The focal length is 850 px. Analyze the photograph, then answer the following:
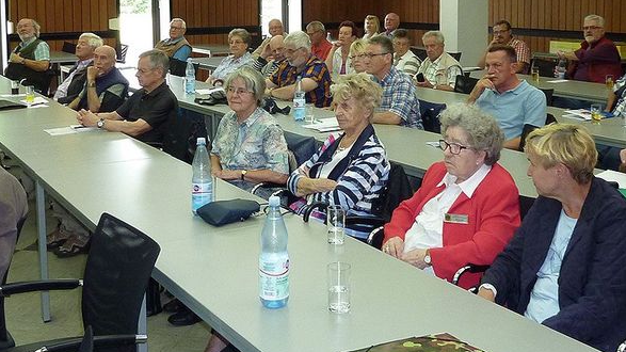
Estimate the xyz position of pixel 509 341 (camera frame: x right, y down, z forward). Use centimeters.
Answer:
(55, 46, 238)

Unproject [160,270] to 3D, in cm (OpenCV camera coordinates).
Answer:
(-54, 33, 299)

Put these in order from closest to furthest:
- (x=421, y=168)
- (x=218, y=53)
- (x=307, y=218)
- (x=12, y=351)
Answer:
(x=12, y=351), (x=307, y=218), (x=421, y=168), (x=218, y=53)

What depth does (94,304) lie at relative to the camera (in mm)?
3029

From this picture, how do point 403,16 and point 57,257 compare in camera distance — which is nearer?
point 57,257

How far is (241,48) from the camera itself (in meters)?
9.78

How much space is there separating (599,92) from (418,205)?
4.96 meters

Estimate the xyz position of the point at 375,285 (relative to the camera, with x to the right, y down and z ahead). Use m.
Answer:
(0.21, 0.37, 2.86)

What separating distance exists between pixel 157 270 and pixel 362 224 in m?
1.37

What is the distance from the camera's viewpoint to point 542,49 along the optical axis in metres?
15.2

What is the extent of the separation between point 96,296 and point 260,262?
2.41 ft

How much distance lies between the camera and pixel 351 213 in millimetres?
4172

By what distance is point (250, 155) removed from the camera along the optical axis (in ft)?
16.6

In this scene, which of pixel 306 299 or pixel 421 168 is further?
pixel 421 168

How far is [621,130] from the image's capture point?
5.80 m

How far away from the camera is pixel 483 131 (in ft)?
11.4

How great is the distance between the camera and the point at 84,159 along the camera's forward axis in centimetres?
503

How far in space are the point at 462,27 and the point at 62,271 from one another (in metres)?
7.36

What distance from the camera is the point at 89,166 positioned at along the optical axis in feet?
15.8

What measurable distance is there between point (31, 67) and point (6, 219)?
8121mm

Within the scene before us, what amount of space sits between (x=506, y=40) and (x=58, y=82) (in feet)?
21.1

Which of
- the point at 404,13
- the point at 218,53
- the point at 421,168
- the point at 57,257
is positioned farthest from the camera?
the point at 404,13

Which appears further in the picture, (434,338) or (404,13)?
(404,13)
